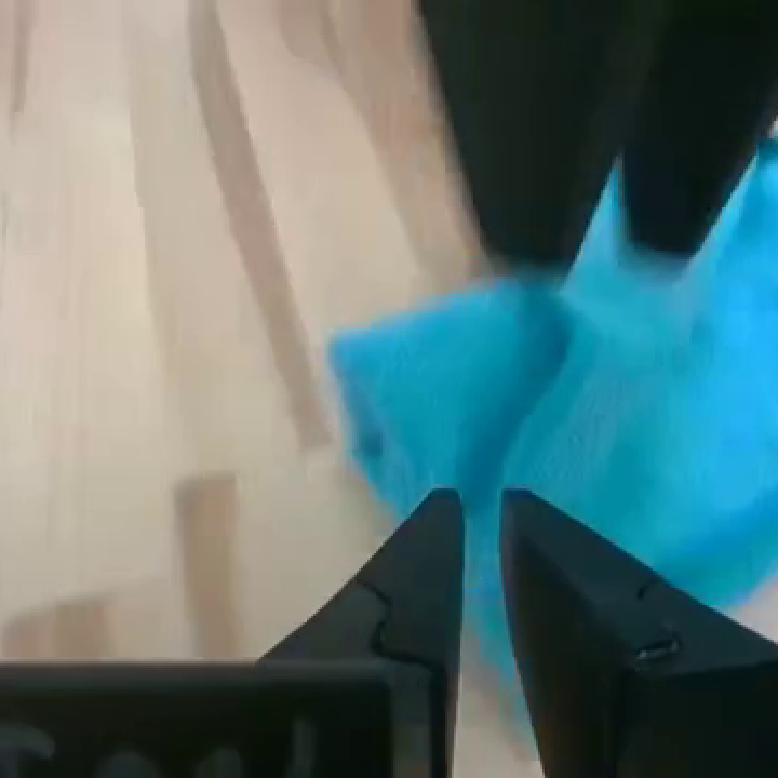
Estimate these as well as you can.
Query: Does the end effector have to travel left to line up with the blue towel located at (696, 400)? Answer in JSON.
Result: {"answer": false}
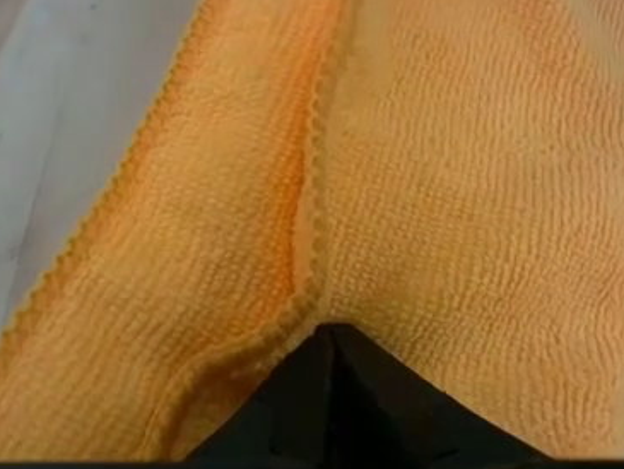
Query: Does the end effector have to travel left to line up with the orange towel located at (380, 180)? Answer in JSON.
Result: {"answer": false}
